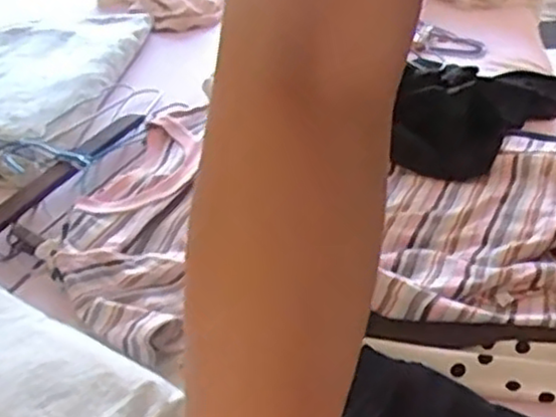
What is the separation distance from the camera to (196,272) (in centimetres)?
25.9

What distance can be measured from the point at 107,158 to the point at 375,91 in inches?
25.71

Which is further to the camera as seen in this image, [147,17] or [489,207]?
[147,17]

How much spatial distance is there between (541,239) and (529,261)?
3.6cm

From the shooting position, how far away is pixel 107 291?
0.668 metres

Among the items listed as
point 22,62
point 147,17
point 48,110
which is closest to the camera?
point 48,110

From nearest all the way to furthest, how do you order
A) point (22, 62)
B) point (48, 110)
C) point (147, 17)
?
1. point (48, 110)
2. point (22, 62)
3. point (147, 17)

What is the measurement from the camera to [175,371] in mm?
591

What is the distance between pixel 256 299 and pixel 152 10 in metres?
1.153

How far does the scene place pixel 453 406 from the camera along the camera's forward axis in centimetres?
50.6

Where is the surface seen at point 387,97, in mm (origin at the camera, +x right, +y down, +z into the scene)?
(43, -43, 290)

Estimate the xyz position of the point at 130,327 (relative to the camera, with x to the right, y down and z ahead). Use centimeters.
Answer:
(-12.6, 10.2, 61.0)

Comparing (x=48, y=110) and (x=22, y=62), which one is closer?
(x=48, y=110)

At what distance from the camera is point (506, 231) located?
2.231 feet

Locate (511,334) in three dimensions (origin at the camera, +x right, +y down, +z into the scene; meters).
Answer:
(0.190, 0.102, 0.570)

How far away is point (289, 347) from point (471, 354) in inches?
14.20

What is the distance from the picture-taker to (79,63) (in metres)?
1.103

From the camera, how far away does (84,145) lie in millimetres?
909

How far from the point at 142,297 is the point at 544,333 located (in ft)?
1.153

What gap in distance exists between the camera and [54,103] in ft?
3.241

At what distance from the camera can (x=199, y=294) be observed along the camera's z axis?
256 mm
